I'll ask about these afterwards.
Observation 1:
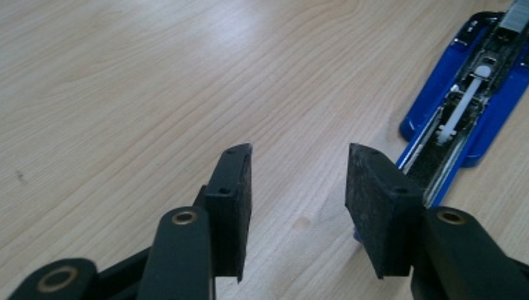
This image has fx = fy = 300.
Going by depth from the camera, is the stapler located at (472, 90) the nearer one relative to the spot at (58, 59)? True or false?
True.

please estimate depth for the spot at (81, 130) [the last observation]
22.3 cm.

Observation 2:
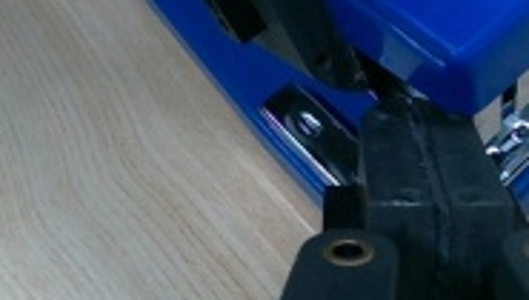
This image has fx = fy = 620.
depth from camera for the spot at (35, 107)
16.6 cm.

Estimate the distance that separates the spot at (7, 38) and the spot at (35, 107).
2.9 cm.

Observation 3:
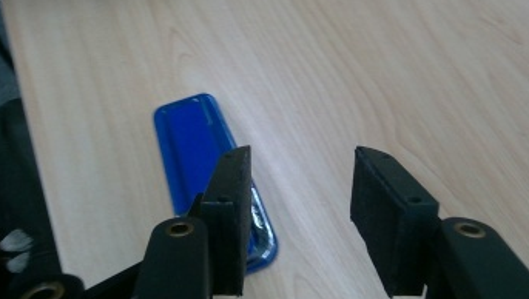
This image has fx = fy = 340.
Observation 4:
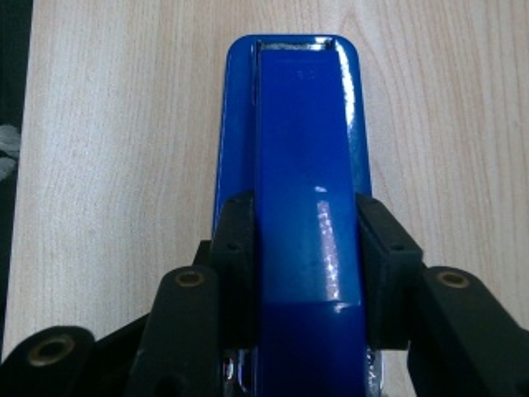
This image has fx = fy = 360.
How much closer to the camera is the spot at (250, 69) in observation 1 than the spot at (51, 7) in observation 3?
6.3 cm.

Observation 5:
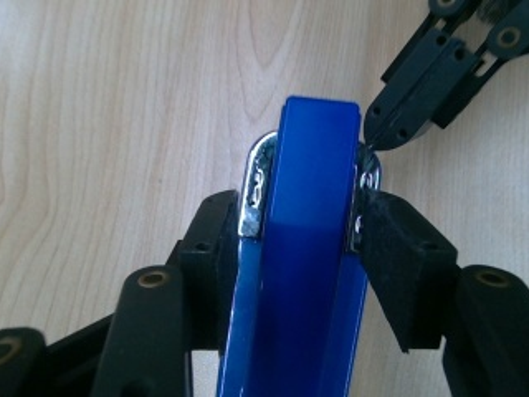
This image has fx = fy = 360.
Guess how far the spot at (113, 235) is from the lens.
16.5 cm.

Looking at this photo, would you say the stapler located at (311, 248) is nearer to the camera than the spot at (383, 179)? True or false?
True.

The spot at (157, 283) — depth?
6.6 cm.

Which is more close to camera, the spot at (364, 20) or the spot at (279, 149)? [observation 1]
The spot at (279, 149).

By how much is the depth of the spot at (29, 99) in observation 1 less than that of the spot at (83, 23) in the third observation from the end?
4.9 cm.

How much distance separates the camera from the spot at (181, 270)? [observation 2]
13.3 cm.

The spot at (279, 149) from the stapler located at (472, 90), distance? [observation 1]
11.8 cm.

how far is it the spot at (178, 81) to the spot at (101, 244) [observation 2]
4.3 cm.

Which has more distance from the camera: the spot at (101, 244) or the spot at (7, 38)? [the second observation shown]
The spot at (7, 38).

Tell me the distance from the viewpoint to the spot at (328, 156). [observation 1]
19.0 cm.

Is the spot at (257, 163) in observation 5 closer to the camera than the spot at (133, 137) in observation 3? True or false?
True.

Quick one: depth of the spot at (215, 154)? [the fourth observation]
13.7 cm.

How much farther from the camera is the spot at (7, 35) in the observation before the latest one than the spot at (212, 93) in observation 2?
7.0 cm.

